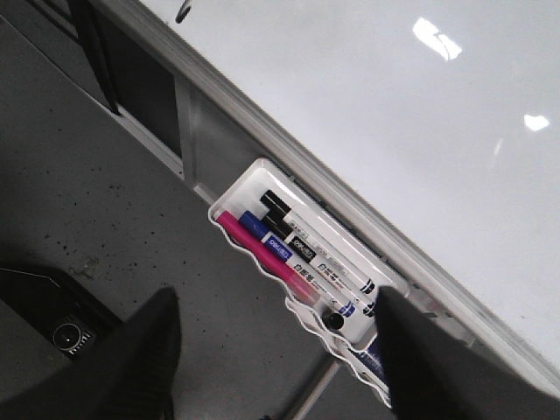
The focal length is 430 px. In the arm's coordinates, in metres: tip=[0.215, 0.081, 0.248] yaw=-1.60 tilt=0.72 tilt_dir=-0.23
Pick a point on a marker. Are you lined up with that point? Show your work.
Marker: pixel (302, 290)
Where the gripper would land if lowered straight down: (214, 352)
Error right in the picture ≈ 0.070 m
Error up in the picture ≈ 0.047 m
Picture right, in the arm's axes = (cos(yaw), sin(yaw)) = (cos(-1.60), sin(-1.60)) = (-0.029, -1.000)
Picture up, in the arm's axes = (-sin(yaw), cos(yaw)) = (1.000, -0.029)
Move = error right * picture right + error up * picture up = 0.070 * (-0.029, -1.000) + 0.047 * (1.000, -0.029) = (0.045, -0.071) m
Target = tip + move = (0.215, 0.081) + (0.045, -0.071) = (0.260, 0.010) m
Distance to move = sqrt(0.045^2 + (-0.071)^2) = 0.084 m
Lined up (within 0.02 m)? 0.084 >= 0.02, so no
